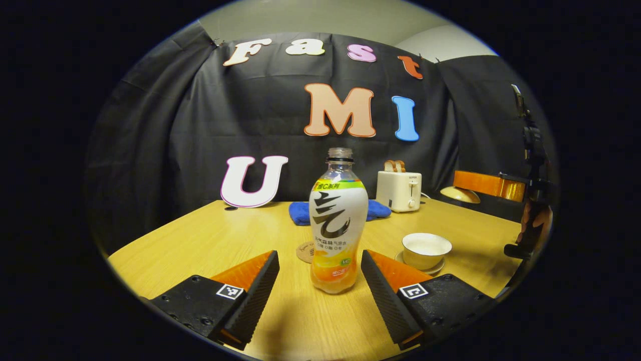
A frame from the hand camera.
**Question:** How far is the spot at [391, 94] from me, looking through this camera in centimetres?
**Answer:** 69.3

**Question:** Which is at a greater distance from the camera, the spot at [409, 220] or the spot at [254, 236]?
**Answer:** spot at [409, 220]

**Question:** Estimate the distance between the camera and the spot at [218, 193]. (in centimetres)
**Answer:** 67.7

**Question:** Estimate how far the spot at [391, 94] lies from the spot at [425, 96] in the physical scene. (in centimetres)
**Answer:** 24.8

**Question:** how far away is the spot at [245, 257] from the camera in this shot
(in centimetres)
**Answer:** 26.2

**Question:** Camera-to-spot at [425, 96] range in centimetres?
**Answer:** 67.1

